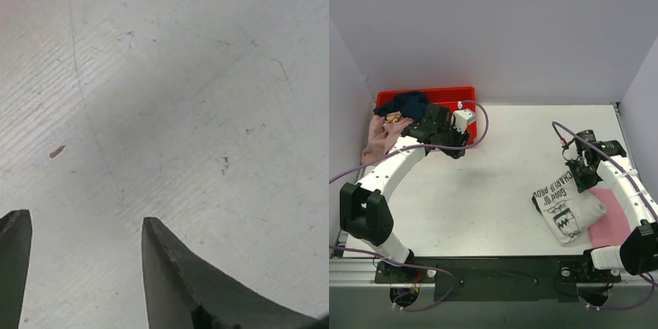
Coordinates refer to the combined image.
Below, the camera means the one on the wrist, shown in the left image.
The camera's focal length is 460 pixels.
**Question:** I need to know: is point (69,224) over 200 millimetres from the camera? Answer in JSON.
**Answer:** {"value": true}

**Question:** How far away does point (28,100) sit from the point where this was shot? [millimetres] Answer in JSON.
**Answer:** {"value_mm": 292}

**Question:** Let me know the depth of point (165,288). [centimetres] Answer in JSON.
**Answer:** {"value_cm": 9.5}

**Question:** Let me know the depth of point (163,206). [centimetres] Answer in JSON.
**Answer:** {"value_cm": 31.5}

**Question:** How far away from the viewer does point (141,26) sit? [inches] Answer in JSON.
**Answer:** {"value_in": 11.6}

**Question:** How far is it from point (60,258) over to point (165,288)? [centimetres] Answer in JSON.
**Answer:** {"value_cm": 23.1}

